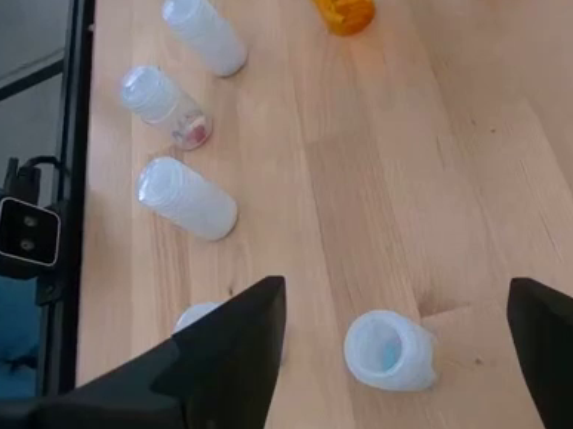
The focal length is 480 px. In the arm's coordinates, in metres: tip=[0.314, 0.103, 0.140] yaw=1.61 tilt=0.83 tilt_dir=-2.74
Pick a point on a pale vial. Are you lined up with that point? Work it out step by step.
Pale vial: pixel (390, 352)
Going straight down, the gripper lands at: (489, 360)
Error right in the picture ~ -0.034 m
Error up in the picture ~ -0.001 m
Picture right, in the arm's axes = (cos(yaw), sin(yaw)) = (cos(1.61), sin(1.61)) = (-0.039, 0.999)
Picture up, in the arm's axes = (-sin(yaw), cos(yaw)) = (-0.999, -0.039)
Move = error right * picture right + error up * picture up = -0.034 * (-0.039, 0.999) + (-0.001) * (-0.999, -0.039) = (0.002, -0.034) m
Goal = tip + move = (0.314, 0.103) + (0.002, -0.034) = (0.316, 0.069) m
Length of the move = sqrt(0.002**2 + (-0.034)**2) = 0.034 m
Lined up (within 0.02 m)? 0.034 >= 0.02, so no
